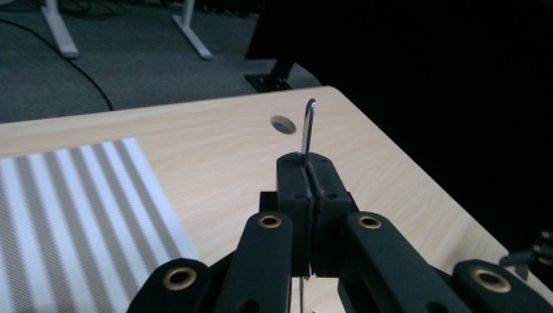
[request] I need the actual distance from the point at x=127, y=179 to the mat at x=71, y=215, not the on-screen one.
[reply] 65 mm
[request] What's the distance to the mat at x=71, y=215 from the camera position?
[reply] 269 mm
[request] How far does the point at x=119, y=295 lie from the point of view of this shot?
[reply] 242 mm
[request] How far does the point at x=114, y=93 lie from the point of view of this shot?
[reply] 1340 mm
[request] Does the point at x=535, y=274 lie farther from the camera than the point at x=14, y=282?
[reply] yes
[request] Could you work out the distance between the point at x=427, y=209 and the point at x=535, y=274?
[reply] 223 mm
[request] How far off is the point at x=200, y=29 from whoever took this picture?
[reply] 2102 mm
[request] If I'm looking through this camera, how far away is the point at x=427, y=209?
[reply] 505 mm
